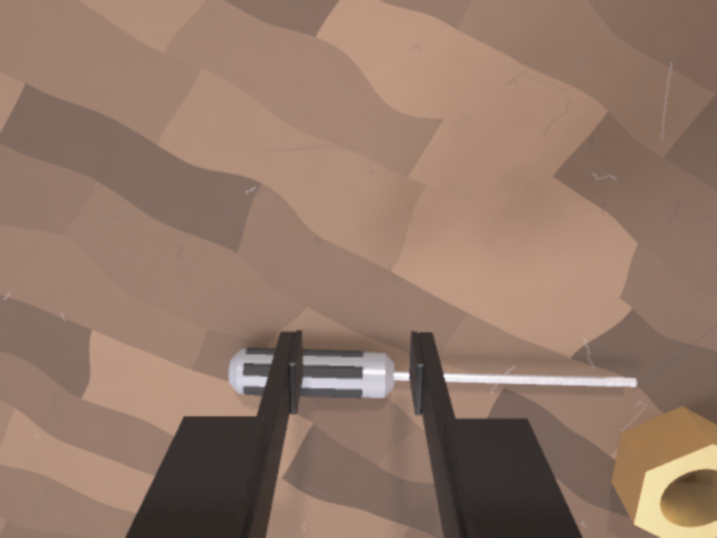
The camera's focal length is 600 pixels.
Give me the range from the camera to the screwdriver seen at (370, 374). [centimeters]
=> 18.9 cm
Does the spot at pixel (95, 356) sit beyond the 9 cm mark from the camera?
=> yes
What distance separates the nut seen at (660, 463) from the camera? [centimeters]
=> 19.5 cm
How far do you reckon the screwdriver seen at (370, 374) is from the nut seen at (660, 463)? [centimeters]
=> 9.8 cm
